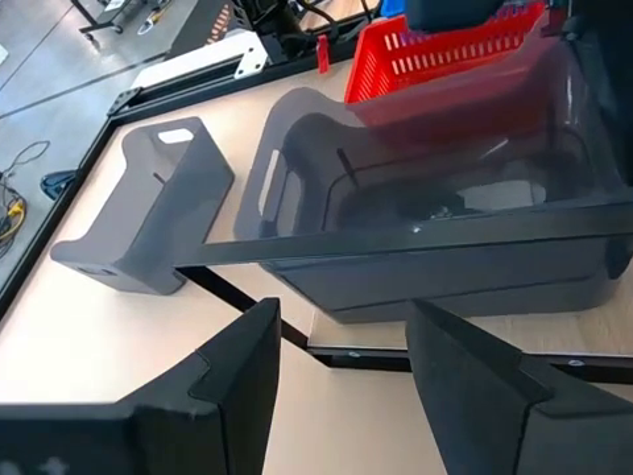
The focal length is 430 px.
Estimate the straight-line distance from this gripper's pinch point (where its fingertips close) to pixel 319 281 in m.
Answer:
0.123

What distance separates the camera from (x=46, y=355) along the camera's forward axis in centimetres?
48.3

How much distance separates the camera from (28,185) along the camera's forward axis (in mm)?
2886

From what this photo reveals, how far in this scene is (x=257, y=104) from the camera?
1.948 feet

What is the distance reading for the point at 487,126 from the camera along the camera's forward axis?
0.924 ft

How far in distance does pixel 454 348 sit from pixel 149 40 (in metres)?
3.999

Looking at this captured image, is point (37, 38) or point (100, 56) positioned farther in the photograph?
point (37, 38)

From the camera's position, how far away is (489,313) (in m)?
0.249

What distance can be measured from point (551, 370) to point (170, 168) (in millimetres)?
558

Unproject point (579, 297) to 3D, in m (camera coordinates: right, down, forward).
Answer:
(0.136, 0.031, 0.223)

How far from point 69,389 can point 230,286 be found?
1.098 feet

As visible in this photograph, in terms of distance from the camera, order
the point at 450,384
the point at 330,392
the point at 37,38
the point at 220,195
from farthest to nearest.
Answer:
the point at 37,38 > the point at 220,195 > the point at 330,392 > the point at 450,384

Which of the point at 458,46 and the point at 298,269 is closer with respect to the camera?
the point at 298,269

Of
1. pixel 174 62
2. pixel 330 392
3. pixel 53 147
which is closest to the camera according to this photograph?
pixel 330 392

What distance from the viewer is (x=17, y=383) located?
475 millimetres

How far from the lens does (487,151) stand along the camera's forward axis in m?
0.290

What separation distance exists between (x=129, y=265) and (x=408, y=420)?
28.2 centimetres

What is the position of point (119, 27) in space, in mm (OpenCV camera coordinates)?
(-1832, -1953, 3906)

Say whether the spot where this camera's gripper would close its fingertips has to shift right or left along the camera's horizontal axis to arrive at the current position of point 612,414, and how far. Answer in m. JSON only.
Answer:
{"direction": "right", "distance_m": 0.024}

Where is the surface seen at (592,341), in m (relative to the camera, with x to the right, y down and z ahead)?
(0.146, 0.055, 0.227)

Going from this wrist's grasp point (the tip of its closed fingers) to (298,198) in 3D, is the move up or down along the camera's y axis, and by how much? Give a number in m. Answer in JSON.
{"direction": "up", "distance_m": 0.047}

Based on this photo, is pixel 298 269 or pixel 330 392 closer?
pixel 298 269

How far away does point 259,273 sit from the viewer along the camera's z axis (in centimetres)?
41.7

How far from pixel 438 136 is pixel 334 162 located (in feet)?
0.253

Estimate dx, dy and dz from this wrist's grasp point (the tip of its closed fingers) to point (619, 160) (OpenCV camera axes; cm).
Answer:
(11.7, -5.2, 6.8)

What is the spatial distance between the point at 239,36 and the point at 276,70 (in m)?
0.188

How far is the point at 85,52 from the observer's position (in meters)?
4.008
